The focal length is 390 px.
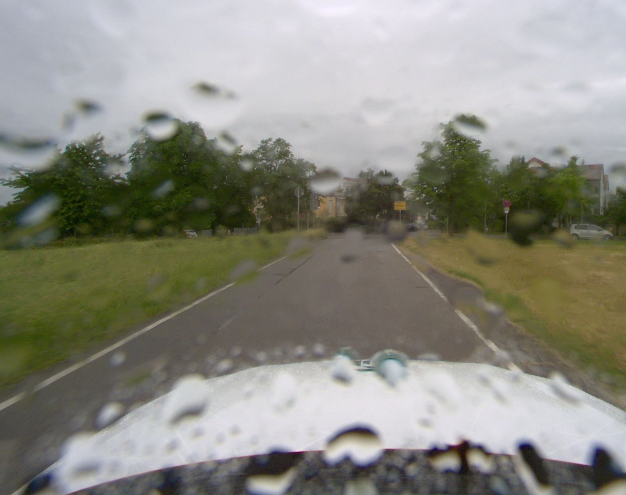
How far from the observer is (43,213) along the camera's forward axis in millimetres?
31760

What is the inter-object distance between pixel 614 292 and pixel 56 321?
924cm

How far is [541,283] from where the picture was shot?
8.09 metres

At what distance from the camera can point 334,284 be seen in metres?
8.80

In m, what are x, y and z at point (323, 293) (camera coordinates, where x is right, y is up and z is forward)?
(0.25, -0.87, 7.69)

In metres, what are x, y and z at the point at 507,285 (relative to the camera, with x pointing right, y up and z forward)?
(3.99, -0.77, 7.60)

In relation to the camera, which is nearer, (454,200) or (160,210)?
(454,200)

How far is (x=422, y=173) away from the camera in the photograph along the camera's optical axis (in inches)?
1238

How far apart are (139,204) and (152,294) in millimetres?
30781

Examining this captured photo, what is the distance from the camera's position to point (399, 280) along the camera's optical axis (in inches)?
350

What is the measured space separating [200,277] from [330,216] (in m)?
46.5

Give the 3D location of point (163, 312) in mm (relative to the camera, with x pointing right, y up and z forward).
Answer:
(-2449, -1051, 7112)

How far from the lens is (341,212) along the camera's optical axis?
6444 centimetres

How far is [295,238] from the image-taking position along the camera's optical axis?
19.4m

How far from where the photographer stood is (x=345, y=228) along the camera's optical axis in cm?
5535

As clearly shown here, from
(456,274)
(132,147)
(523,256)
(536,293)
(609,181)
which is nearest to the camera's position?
(536,293)

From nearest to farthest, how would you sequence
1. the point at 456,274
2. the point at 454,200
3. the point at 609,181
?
1. the point at 456,274
2. the point at 454,200
3. the point at 609,181

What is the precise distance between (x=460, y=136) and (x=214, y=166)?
72.3 feet

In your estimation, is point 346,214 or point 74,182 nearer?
point 74,182

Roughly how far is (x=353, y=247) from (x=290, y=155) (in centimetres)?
2208

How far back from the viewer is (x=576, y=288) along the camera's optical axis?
293 inches

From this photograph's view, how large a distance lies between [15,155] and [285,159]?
20315mm

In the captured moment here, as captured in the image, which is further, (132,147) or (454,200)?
(132,147)
